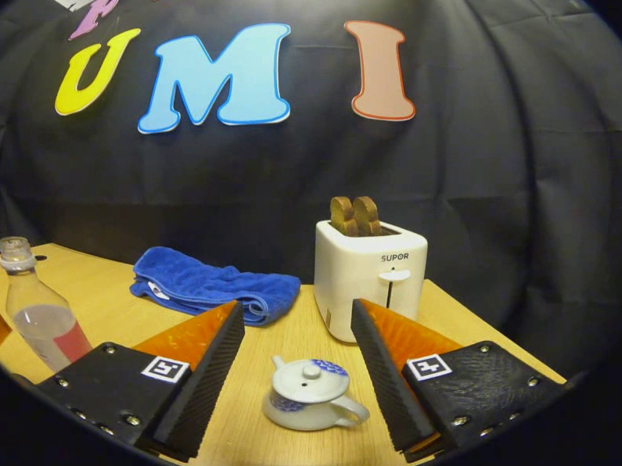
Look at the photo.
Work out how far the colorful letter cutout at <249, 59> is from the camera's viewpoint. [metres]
0.479m
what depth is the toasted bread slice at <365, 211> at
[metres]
0.366m
